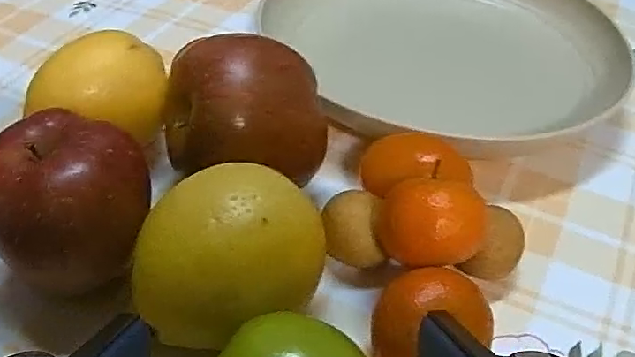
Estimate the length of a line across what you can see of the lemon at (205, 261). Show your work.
True span ≈ 6.2 cm
Edge pixels: (133, 296), (316, 209)
Span in the image = sqrt((316 - 133)^2 + (296 - 209)^2) = 203 px
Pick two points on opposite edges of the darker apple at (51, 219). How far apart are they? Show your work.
True span ≈ 5.7 cm
Edge pixels: (28, 281), (89, 119)
Span in the image = sqrt((89 - 28)^2 + (281 - 119)^2) = 173 px
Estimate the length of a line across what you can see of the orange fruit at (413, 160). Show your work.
True span ≈ 3.8 cm
Edge pixels: (360, 169), (459, 154)
Span in the image = sqrt((459 - 360)^2 + (169 - 154)^2) = 100 px
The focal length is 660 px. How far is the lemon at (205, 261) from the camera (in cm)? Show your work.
Depth = focal length * true span / span in the image = 660 * 6.2 / 203 = 20.2 cm
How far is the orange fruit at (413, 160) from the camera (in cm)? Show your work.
Depth = focal length * true span / span in the image = 660 * 3.8 / 100 = 25.1 cm
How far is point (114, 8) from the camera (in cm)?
39.8
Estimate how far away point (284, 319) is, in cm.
17.3
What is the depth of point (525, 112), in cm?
30.5
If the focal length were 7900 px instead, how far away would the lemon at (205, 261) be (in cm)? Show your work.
Depth = focal length * true span / span in the image = 7900 * 6.2 / 203 = 241.3 cm
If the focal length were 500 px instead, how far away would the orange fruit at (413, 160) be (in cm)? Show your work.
Depth = focal length * true span / span in the image = 500 * 3.8 / 100 = 19.0 cm
